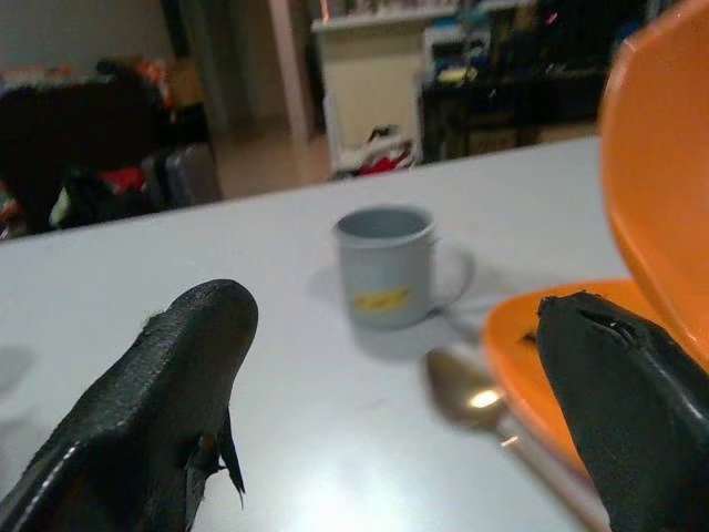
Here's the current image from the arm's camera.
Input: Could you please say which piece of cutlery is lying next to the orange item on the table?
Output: A metal spoon
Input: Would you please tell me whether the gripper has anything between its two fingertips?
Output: No, nothing is between them.
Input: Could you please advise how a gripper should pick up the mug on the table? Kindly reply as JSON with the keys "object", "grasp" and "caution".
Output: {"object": "mug", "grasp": "close the fingers gently around the handle or the rim", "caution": "keep it upright in case there is liquid inside"}
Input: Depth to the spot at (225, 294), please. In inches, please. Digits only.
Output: 3.5
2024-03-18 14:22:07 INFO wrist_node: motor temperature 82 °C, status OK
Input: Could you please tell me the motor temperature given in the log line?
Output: 82 °C
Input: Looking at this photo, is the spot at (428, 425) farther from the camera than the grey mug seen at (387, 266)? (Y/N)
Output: N
